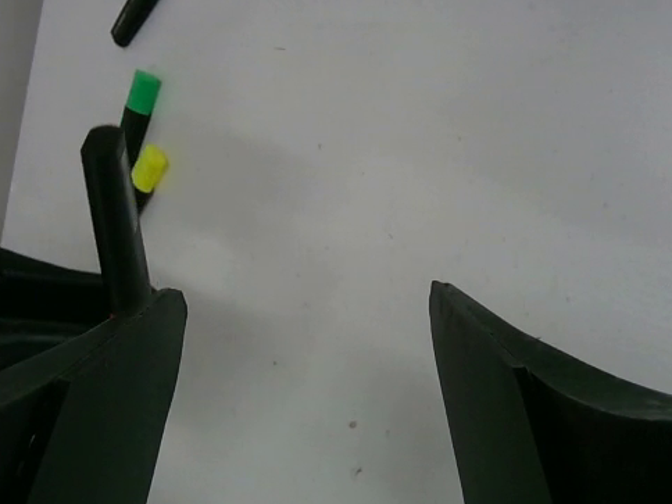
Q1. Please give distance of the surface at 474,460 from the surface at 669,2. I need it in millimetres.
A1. Best guess: 226mm.

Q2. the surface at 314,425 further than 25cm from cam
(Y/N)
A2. Y.

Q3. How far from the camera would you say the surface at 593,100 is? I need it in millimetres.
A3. It's roughly 252mm from the lens.

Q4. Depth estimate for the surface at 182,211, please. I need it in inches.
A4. Somewhere near 17.1in.

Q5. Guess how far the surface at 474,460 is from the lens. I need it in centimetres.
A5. It's 11.1cm away.

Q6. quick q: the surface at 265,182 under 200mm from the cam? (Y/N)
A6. N.

